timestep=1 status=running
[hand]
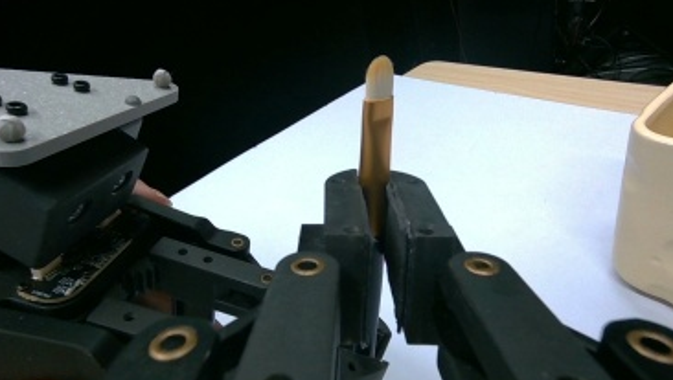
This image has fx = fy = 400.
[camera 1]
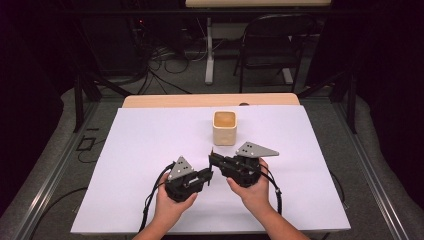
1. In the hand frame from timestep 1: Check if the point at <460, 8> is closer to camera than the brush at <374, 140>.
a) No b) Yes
a
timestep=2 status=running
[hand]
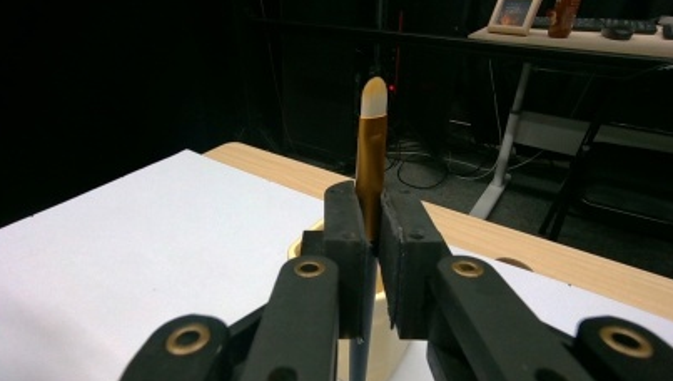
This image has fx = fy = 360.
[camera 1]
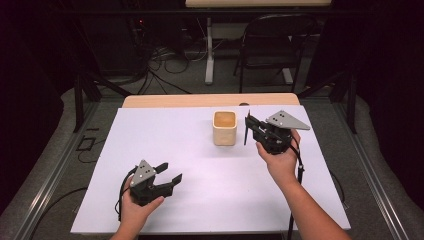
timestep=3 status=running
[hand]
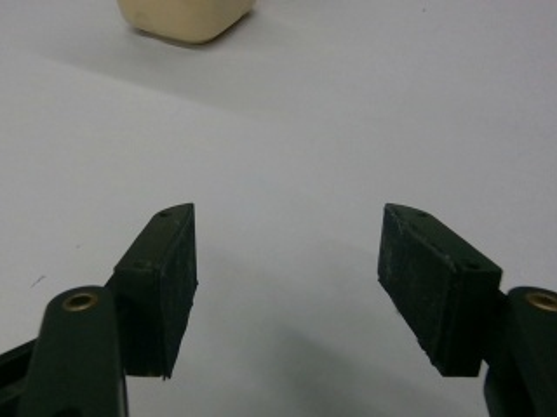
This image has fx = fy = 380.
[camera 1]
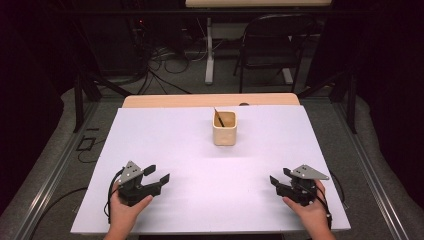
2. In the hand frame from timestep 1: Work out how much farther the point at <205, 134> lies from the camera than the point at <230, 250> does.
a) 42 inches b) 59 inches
a
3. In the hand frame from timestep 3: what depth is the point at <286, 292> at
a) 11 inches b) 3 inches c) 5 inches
c
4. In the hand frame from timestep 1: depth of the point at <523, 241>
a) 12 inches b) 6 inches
a
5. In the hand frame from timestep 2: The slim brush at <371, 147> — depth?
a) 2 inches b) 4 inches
b
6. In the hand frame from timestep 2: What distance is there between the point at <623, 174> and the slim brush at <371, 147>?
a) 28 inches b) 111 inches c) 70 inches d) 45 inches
d
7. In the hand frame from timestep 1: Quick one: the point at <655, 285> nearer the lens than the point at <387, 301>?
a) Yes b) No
a
